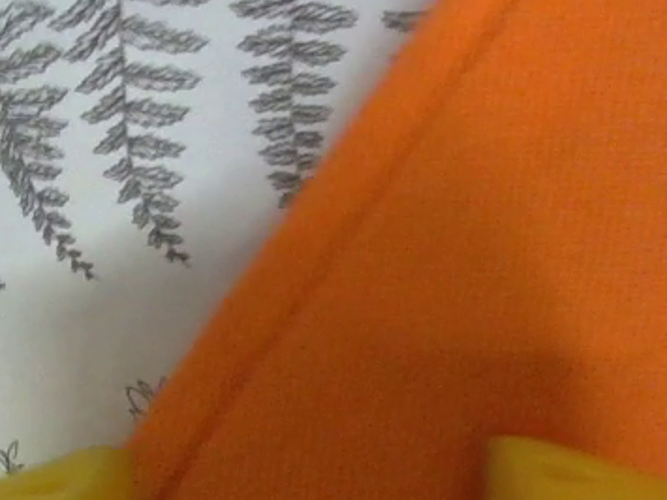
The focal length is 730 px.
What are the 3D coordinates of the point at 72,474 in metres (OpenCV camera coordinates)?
(-0.030, 0.025, 0.082)

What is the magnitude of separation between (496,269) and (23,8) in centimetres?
6.8

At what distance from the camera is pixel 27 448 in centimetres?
10.0

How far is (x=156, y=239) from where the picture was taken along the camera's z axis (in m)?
0.09

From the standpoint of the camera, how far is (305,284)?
0.305 feet

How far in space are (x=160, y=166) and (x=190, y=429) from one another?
3.5 centimetres

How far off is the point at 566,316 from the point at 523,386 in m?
0.01

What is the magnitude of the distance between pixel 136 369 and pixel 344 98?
0.147 feet

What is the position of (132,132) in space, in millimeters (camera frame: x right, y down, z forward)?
(-26, -15, 91)

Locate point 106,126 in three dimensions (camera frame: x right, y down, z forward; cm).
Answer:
(-2.9, -1.6, 9.1)

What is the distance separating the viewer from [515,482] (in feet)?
0.27

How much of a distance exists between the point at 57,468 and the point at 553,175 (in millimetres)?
68

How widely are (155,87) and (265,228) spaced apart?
0.02 metres

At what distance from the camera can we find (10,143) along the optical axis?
0.300 feet

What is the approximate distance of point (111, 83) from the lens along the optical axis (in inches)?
3.53

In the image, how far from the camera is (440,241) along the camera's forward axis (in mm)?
92

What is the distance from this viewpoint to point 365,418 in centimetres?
9.6

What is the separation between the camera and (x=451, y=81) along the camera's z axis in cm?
8.8
